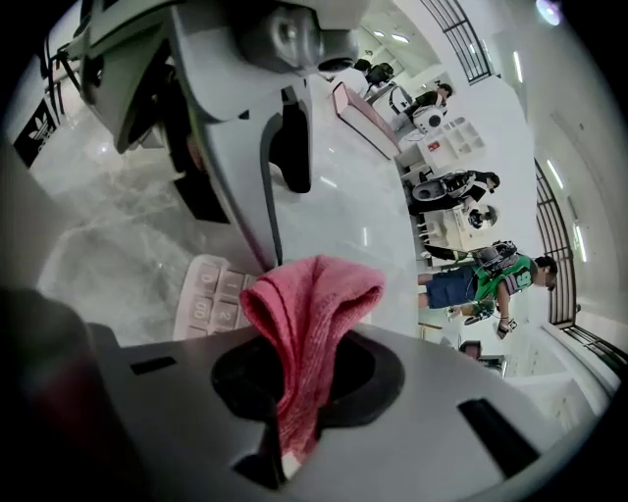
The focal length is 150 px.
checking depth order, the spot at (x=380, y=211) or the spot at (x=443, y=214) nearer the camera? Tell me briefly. It's the spot at (x=380, y=211).
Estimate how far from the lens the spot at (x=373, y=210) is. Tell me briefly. Its depth is about 0.255 m.
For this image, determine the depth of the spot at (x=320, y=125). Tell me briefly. Close to 0.228 m.
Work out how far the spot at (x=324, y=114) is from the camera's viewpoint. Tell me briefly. Looks like 0.247 m.
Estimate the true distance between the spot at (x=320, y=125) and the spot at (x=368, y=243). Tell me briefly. It's about 0.230 m.
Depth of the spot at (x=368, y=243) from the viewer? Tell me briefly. The depth is 0.223 m.
